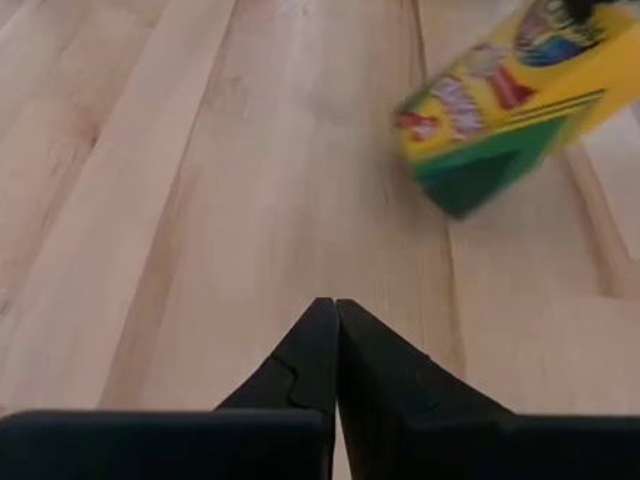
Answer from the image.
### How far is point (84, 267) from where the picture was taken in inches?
About 7.8 inches

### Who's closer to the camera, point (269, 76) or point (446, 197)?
Point (446, 197)

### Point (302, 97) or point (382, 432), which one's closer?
Point (382, 432)

